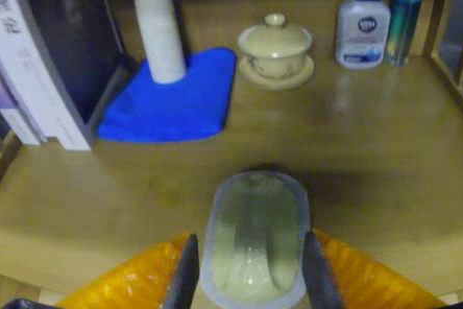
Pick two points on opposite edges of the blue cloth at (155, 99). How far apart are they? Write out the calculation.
Actual span: about 13.2 cm
Edges: (111, 104), (230, 91)
Apparent span = sqrt((230 - 111)^2 + (104 - 91)^2) = 120 px
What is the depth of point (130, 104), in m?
0.345
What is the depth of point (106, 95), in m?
0.364
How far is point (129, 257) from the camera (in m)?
0.223
